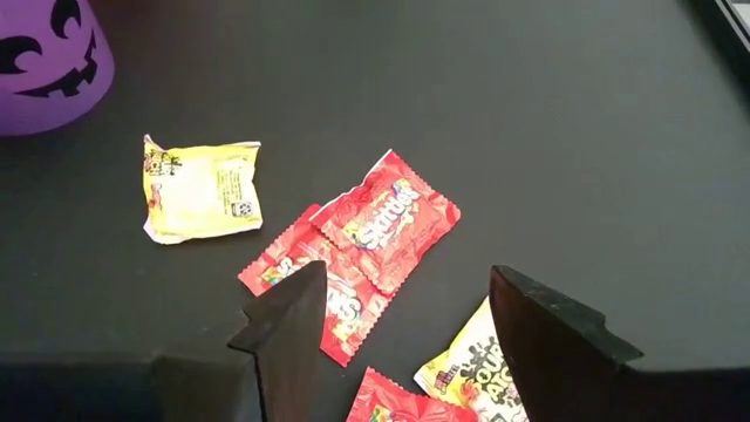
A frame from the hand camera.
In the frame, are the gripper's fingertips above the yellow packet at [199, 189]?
no
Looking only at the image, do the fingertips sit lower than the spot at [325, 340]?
no
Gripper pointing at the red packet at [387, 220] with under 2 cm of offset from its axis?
no
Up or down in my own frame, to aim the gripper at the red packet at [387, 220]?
down
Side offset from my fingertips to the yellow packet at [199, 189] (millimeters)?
left 126
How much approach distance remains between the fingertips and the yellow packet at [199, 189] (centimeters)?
13.7
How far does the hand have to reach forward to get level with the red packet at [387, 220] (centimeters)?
14.2
